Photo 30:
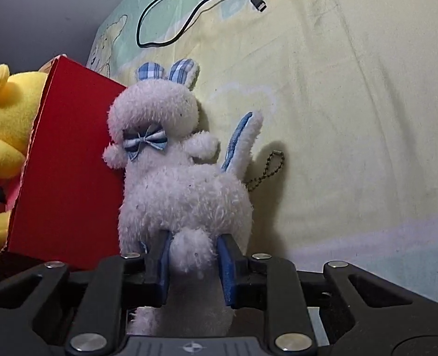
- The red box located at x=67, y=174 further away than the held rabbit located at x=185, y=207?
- yes
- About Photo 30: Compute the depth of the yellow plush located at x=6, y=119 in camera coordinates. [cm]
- around 25.8 cm
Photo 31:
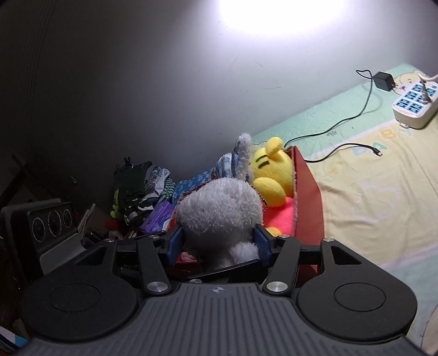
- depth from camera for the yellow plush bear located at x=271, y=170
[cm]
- around 27.1 cm
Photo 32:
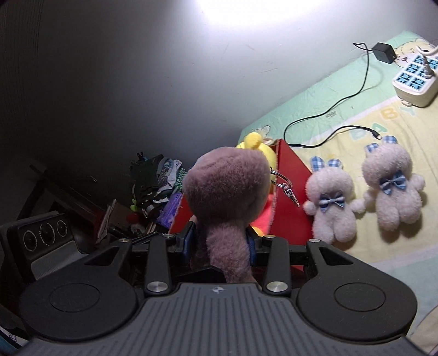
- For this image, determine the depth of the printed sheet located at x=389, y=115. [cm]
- around 28.7 cm
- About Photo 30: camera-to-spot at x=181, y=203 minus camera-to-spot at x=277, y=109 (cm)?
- around -11.1 cm
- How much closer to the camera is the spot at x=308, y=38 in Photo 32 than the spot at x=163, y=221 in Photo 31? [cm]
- 29.6 cm
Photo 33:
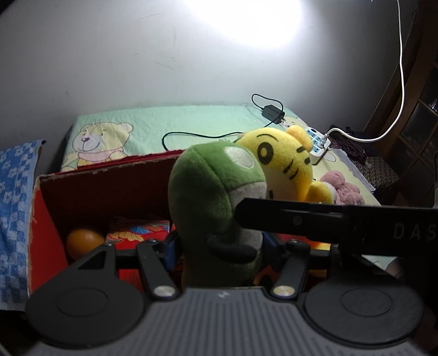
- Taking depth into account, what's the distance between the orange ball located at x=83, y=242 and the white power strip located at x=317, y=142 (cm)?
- around 61.2 cm
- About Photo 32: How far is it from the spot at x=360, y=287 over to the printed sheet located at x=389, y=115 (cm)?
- around 41.1 cm
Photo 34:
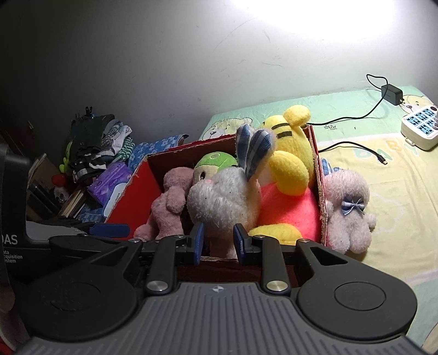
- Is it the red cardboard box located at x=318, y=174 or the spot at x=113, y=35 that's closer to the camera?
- the red cardboard box located at x=318, y=174
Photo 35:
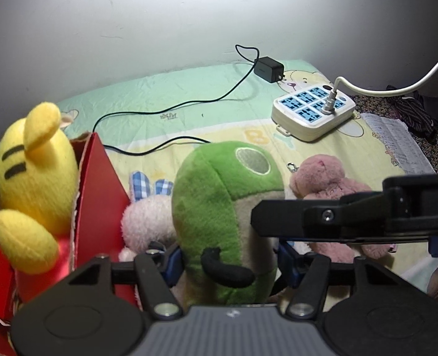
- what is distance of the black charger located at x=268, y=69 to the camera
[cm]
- around 46.2 cm
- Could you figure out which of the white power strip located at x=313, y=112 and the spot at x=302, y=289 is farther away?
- the white power strip located at x=313, y=112
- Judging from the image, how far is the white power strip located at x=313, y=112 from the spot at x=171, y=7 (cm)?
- around 39.3 cm
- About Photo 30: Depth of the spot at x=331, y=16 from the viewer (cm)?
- around 23.8 cm
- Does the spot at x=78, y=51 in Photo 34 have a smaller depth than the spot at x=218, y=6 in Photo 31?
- no
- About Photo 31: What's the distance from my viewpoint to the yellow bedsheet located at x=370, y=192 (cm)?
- around 29.4 cm
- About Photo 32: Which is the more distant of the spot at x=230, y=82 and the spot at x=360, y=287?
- the spot at x=230, y=82
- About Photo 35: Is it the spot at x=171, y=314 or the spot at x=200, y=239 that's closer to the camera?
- the spot at x=171, y=314
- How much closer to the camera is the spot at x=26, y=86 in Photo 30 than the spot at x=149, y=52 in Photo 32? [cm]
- 35.5 cm
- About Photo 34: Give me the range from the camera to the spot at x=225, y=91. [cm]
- around 65.8 cm
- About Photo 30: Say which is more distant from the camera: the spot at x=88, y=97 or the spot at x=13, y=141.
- the spot at x=88, y=97
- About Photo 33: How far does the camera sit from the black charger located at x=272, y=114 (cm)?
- around 64.3 cm
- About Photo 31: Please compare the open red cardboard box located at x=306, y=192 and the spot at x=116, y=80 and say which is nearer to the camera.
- the open red cardboard box located at x=306, y=192
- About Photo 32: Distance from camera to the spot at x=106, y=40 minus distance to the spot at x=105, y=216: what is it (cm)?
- around -66.9 cm
